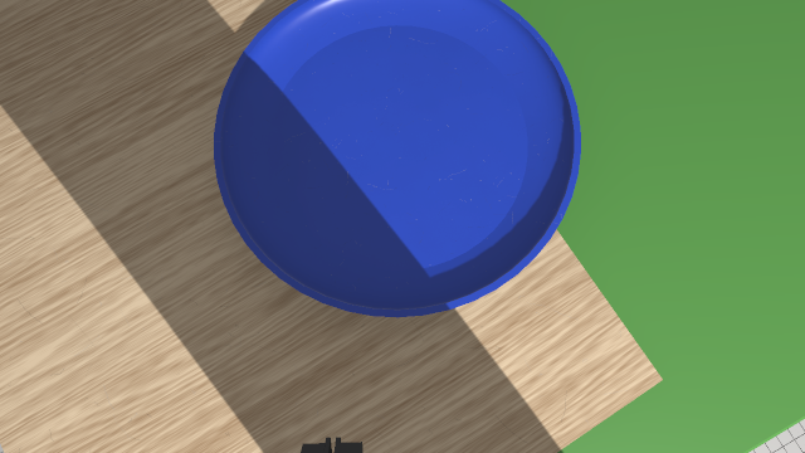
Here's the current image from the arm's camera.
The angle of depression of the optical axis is 77 degrees.
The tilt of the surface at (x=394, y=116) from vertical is 90 degrees.
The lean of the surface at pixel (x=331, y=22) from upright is 68 degrees.
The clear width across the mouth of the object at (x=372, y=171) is 19 cm.
